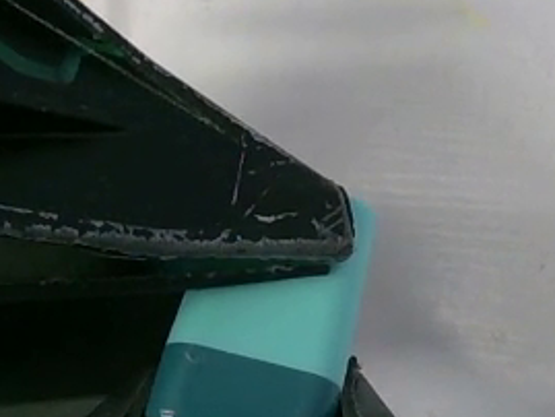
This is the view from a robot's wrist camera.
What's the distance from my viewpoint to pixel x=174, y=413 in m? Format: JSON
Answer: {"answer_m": 0.113}
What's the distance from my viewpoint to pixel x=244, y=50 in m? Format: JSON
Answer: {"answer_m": 0.315}
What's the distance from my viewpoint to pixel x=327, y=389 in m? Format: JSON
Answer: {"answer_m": 0.116}
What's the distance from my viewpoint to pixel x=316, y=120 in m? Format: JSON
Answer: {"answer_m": 0.294}
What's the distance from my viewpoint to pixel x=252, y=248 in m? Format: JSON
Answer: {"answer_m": 0.118}
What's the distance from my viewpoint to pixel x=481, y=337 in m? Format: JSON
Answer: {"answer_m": 0.246}
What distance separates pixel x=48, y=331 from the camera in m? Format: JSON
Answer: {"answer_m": 0.155}
